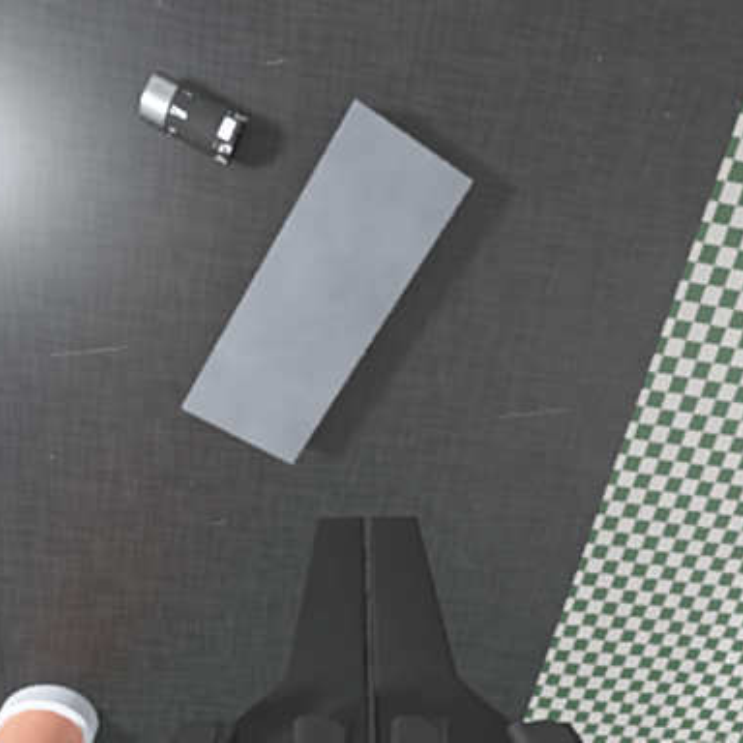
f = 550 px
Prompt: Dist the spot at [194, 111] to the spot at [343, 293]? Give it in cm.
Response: 15.0

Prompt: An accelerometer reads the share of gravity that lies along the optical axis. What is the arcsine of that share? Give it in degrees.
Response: 70

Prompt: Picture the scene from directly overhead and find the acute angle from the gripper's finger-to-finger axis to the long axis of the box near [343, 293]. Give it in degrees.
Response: 57

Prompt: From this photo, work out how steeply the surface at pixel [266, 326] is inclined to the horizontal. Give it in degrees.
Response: 0

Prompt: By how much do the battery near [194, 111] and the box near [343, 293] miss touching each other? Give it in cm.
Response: 5.3

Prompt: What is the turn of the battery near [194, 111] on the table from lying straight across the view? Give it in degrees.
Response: 28

